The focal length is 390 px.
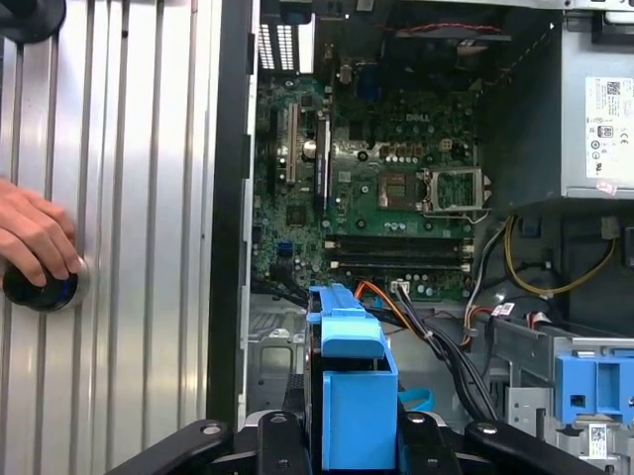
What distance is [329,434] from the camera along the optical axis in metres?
0.107

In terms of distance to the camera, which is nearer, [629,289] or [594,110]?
[594,110]

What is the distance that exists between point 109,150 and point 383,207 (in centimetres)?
32.0

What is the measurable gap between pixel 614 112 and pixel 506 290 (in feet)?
0.690

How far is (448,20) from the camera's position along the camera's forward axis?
0.962 feet

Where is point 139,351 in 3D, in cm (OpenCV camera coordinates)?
(-19.8, 12.4, 44.2)

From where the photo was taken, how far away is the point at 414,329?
37.5cm

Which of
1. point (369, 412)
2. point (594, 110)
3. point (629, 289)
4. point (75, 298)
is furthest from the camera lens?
point (75, 298)

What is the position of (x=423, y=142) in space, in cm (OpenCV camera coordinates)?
(12.1, -11.2, 43.7)

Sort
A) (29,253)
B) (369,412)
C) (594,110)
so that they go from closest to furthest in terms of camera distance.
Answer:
1. (369,412)
2. (594,110)
3. (29,253)

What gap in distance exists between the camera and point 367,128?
0.437 m

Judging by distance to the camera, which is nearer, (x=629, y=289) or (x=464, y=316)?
(x=629, y=289)

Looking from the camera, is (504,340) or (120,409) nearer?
(504,340)

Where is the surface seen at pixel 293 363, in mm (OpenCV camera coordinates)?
(-23, 136, 440)

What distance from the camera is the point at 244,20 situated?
280mm

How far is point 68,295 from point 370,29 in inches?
15.83

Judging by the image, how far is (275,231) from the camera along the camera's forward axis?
0.429 m

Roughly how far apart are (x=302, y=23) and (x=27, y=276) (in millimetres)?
347

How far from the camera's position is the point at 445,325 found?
438 millimetres

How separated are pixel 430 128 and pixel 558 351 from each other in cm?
25.6

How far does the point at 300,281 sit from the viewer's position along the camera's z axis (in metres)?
0.429

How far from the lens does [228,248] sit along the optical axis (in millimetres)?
273

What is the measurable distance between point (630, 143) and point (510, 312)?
16.3 cm
